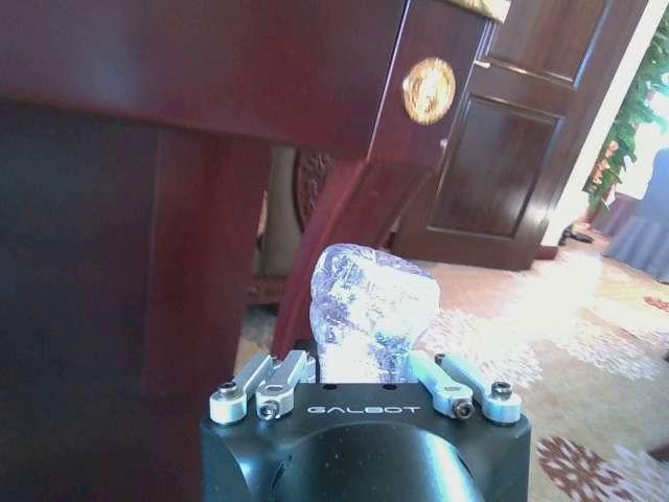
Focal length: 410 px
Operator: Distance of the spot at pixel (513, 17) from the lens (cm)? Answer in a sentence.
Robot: The spot at pixel (513, 17) is at a depth of 166.3 cm.
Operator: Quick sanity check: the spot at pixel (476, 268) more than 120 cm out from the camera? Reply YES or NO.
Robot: YES
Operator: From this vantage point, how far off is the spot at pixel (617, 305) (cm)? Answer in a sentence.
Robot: From the lens, the spot at pixel (617, 305) is about 209.4 cm away.
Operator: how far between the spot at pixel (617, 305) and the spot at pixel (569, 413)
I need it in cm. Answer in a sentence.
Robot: The spot at pixel (617, 305) and the spot at pixel (569, 413) sit about 122.9 cm from each other.
